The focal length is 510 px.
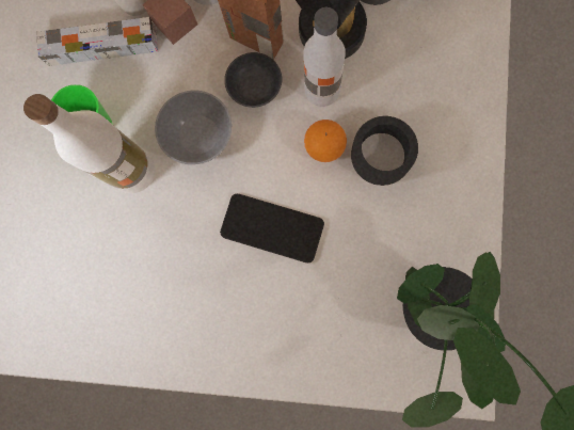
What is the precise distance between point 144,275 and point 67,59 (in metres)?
0.39

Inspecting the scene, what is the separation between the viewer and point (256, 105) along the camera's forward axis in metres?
0.86

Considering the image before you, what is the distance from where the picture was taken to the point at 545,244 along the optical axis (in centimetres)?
158.6

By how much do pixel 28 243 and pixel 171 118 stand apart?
311mm

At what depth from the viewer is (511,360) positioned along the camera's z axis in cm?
154.0

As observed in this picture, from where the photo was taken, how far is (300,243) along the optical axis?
2.727 ft

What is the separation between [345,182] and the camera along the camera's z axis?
2.791ft

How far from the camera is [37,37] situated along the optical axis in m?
0.87

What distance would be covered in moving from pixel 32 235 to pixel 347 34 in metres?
0.61

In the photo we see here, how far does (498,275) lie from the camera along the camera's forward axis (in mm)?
642

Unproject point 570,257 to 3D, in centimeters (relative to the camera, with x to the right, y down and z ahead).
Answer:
(88.7, 13.4, 157.6)

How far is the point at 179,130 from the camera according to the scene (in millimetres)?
872

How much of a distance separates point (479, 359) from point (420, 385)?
1.233 feet

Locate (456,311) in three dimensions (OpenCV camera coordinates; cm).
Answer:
(18.4, 10.4, 55.1)

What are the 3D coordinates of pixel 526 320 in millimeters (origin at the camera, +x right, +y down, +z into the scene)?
(739, 326, 1555)

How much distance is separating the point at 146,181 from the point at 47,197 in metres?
0.17

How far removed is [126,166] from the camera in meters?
0.75
